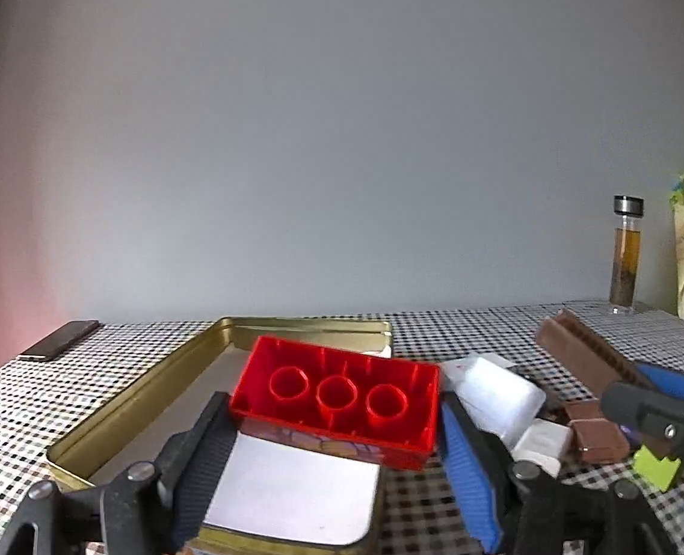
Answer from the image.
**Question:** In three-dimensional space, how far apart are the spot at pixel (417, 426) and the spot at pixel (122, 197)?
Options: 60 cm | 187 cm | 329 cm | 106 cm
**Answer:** 60 cm

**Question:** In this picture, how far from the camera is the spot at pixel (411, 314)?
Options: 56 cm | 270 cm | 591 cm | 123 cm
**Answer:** 56 cm

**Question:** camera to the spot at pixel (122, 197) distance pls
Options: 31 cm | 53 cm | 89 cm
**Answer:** 53 cm

